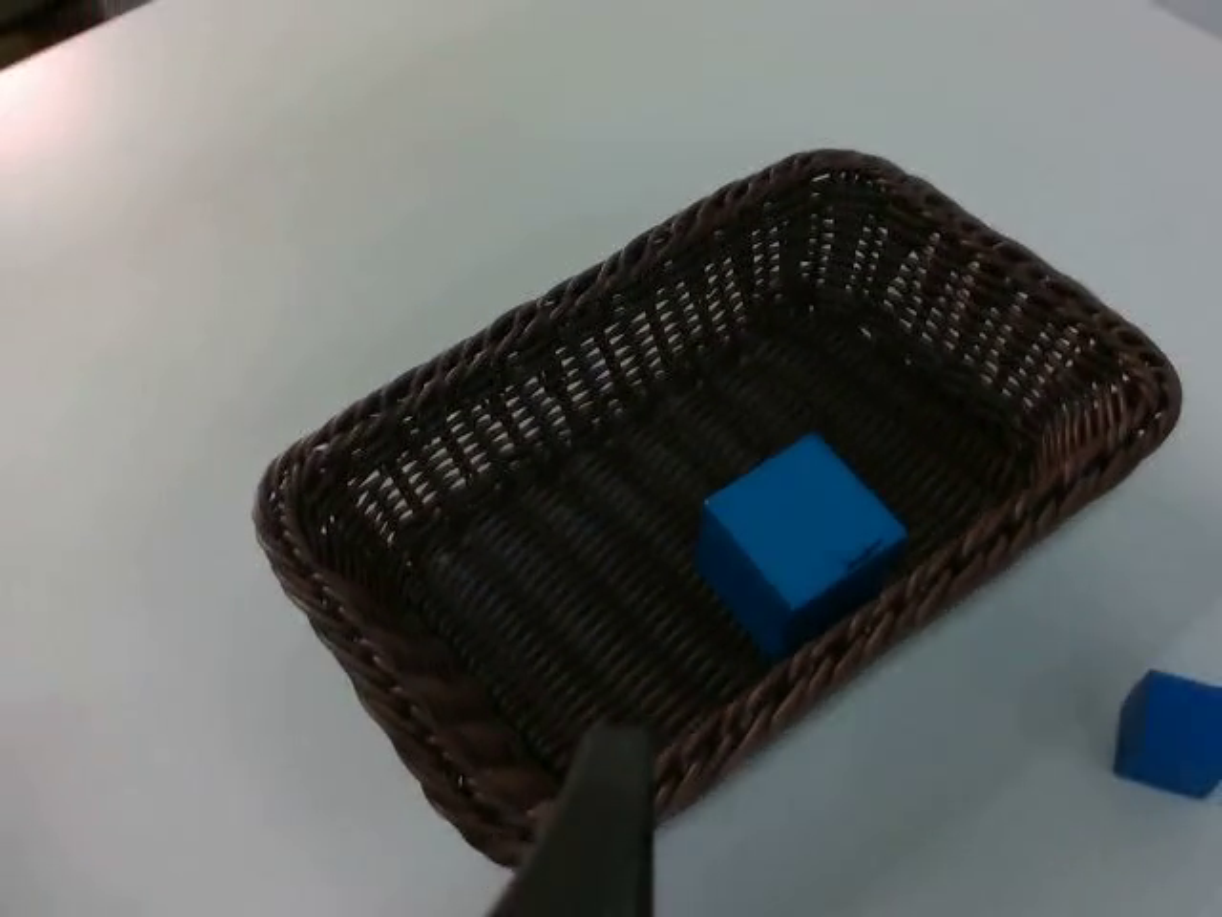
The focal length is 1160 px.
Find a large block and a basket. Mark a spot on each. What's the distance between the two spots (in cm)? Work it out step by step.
Large block: at (800, 541), depth ~ 38.6 cm
Basket: at (575, 295), depth ~ 45.2 cm
Difference in the image plane ~ 12.1 cm
Depth difference = 45.2 - 38.6 = 6.6 cm
Straight-line distance = sqrt(difference in the image plane**2 + depth difference**2) = sqrt(12.1**2 + 6.6**2) = 13.8 cm
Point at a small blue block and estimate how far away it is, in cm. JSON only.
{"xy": [1169, 730], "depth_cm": 38.0}
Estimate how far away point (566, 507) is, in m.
0.47
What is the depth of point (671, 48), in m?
0.64
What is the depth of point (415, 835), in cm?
40.3
